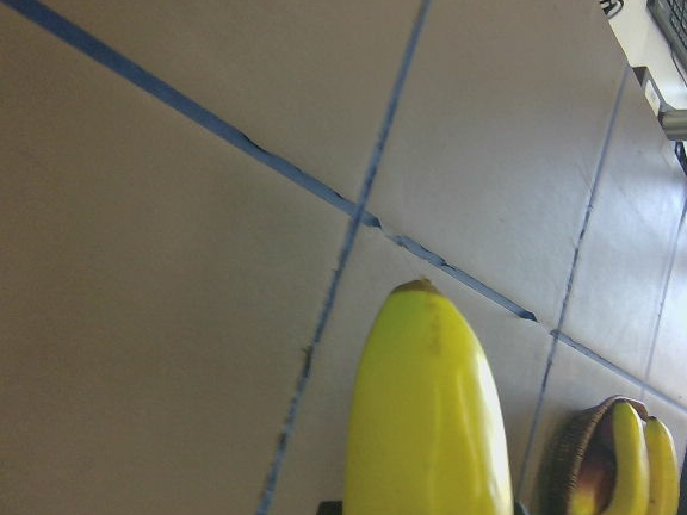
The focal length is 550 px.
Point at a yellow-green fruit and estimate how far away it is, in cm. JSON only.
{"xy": [427, 458], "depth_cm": 12.6}
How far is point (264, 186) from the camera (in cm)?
36.5
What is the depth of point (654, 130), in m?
0.900
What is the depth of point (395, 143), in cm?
45.3
